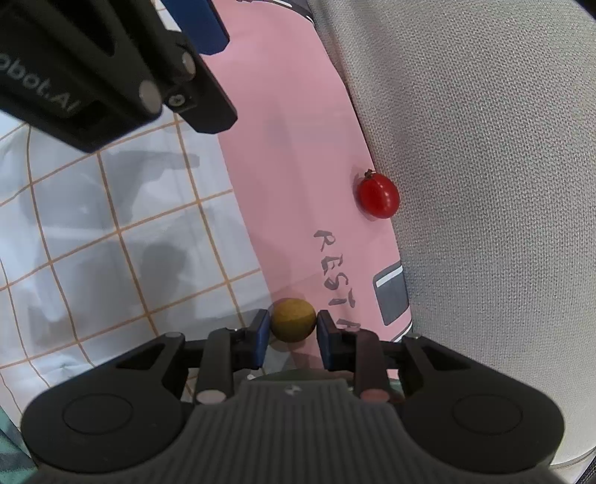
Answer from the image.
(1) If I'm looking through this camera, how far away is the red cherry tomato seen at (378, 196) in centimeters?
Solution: Depth: 18cm.
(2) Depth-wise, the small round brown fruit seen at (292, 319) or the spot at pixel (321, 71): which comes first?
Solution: The nearer one is the small round brown fruit seen at (292, 319).
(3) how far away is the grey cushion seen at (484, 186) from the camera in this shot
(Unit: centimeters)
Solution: The depth is 15cm.
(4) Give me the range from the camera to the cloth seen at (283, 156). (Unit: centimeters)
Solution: Somewhere near 16cm.
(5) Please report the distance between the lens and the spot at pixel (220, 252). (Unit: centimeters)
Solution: Looks like 14cm.
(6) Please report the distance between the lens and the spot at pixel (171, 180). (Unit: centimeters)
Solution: About 13cm from the camera.
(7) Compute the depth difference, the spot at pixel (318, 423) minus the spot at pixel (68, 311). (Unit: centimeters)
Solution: About -5cm.
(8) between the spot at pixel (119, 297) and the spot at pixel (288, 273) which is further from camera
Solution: The farther one is the spot at pixel (288, 273).
